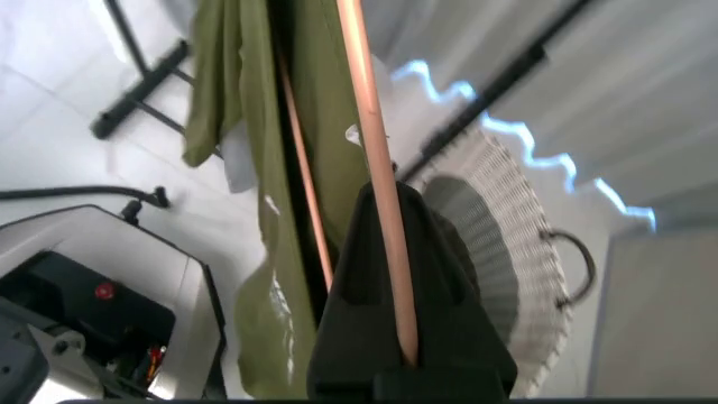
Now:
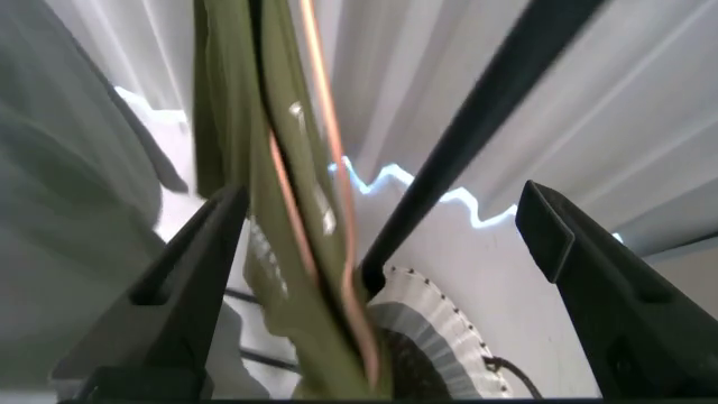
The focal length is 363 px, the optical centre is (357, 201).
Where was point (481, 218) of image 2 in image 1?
[535, 156]
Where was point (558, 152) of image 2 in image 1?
[639, 100]
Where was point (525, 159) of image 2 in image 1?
[604, 100]
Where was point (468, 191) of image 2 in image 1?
[528, 128]
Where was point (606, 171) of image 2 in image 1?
[676, 134]
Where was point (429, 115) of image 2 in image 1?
[529, 28]
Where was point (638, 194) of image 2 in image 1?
[696, 169]
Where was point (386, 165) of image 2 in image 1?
[461, 79]
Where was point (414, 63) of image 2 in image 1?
out of view
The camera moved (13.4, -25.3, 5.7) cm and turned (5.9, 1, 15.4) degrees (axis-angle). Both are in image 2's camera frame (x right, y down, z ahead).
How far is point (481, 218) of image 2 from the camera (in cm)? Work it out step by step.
Match in image 1: (535, 156)
Lens distortion: small
With the camera's turn undone = (535, 156) rotated by (-5.9, -1, -15.4) degrees = (512, 150)
Disparity in y = 150 - 218 = -68 px
Pixels from centre = 150 - 201 = -51 px
Depth = (focal length * move down - pixels from centre * move ahead) / disparity = (363 * (-25.3) - (-51) * 5.7) / (-68) = (-9183.9 - (-290.7)) / (-68) = -8893.2 / (-68) = 130.8 cm
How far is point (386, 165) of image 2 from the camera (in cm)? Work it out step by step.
Match in image 1: (461, 79)
Lens distortion: small
With the camera's turn undone = (461, 79) rotated by (-5.9, -1, -15.4) degrees = (421, 98)
Disparity in y = 98 - 165 = -67 px
Pixels from centre = 98 - 201 = -103 px
Depth = (focal length * move down - pixels from centre * move ahead) / disparity = (363 * (-25.3) - (-103) * 5.7) / (-67) = (-9183.9 - (-587.1)) / (-67) = -8596.8 / (-67) = 128.3 cm
